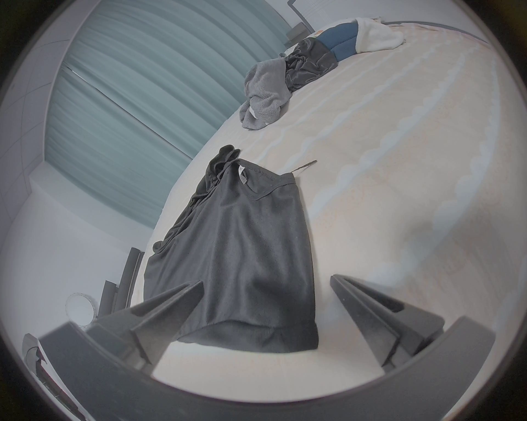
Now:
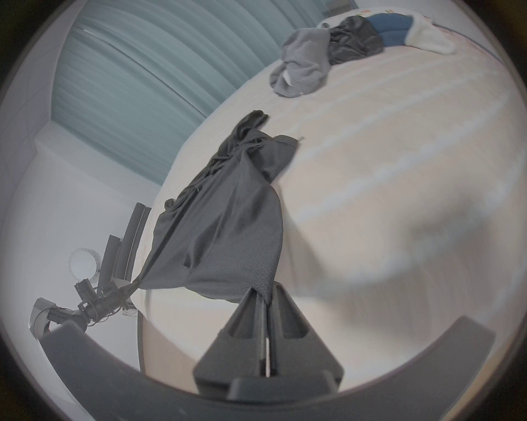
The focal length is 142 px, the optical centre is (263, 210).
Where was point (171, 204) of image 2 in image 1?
[159, 246]
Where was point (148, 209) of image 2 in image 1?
[142, 253]
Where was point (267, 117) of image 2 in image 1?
[238, 151]
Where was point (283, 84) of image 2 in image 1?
[250, 118]
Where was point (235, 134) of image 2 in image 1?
[209, 170]
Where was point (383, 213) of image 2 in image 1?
[353, 219]
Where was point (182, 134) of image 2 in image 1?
[170, 176]
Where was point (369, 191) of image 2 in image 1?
[334, 200]
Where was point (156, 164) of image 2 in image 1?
[147, 207]
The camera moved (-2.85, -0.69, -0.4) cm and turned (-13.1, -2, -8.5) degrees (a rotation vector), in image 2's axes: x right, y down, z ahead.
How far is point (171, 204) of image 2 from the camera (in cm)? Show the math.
Match in image 1: (159, 246)
Lens distortion: too large to triangulate
Depth by eye ≈ 40.2 cm
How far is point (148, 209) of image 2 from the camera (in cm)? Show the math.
Match in image 1: (142, 253)
Lens distortion: too large to triangulate
Depth by eye ≈ 196.5 cm
